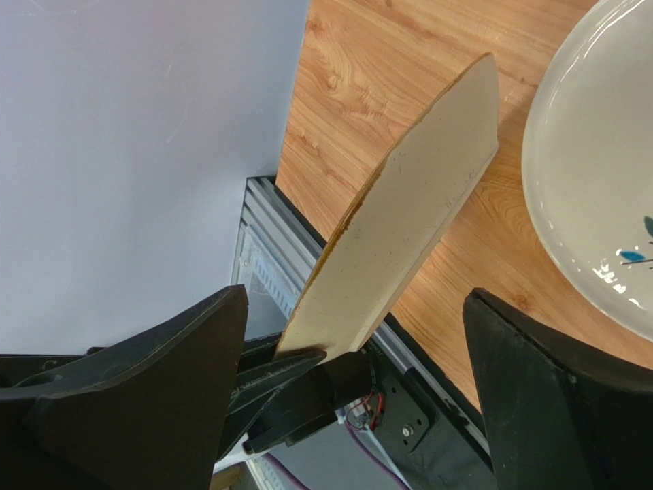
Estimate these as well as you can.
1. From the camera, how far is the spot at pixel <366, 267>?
16.9 centimeters.
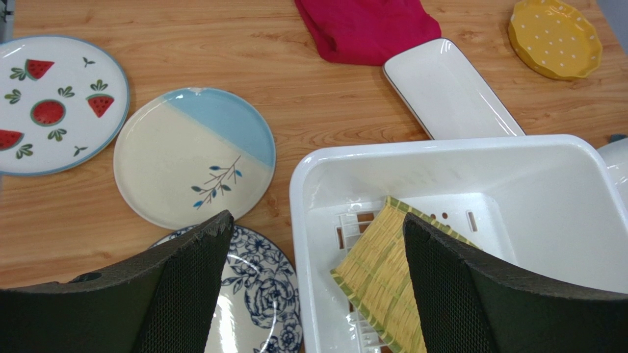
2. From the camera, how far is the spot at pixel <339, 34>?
48.6 centimeters.
